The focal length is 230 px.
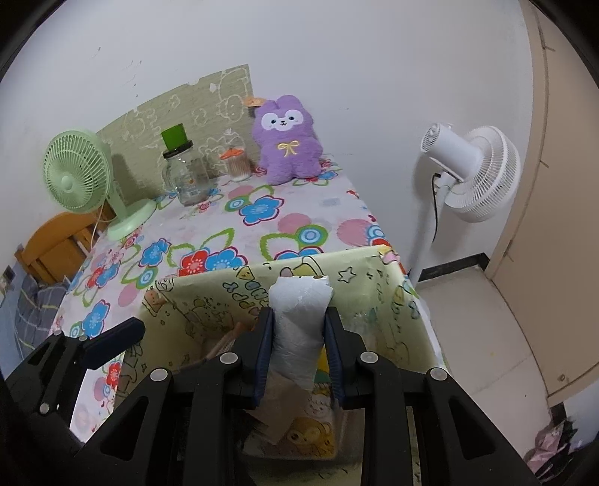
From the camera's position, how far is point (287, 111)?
43.7 centimetres

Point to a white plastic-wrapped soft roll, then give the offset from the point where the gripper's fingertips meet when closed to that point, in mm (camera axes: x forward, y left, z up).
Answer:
(298, 318), offset (-16, 1, 5)

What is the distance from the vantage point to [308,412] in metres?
0.102

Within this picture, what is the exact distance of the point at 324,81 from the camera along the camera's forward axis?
444mm

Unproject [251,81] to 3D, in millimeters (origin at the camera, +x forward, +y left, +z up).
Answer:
(428, 110, 419)

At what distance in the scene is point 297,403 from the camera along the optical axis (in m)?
0.104

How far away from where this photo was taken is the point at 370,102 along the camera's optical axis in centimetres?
48.6

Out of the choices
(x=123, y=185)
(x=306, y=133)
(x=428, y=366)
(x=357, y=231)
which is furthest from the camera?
(x=123, y=185)

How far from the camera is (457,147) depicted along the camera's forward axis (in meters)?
0.406

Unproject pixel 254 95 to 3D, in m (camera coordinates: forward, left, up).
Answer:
(0.455, 0.104, 0.390)

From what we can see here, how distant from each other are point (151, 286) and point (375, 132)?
0.629 metres

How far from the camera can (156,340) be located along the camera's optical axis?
0.488 feet

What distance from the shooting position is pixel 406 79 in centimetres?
43.3

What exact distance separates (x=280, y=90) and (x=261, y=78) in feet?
0.191

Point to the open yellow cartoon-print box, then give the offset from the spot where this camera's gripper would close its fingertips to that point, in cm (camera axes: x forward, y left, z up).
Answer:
(210,299), offset (4.3, 7.1, 0.2)

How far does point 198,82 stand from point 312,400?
63.4cm

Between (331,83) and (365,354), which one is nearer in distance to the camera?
(365,354)

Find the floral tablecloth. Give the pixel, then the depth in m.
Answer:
[262, 224], 0.371 m

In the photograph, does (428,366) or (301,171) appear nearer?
(428,366)

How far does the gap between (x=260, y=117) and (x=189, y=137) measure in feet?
0.674
